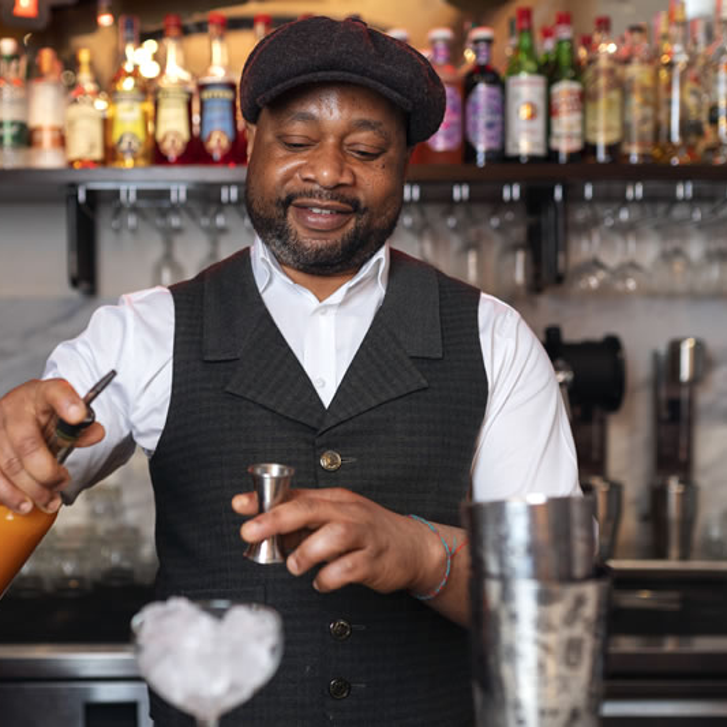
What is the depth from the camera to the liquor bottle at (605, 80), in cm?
238.5
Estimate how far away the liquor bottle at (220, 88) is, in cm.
233.2
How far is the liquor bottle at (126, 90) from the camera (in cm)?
235.4
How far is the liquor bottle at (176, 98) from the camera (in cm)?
235.2
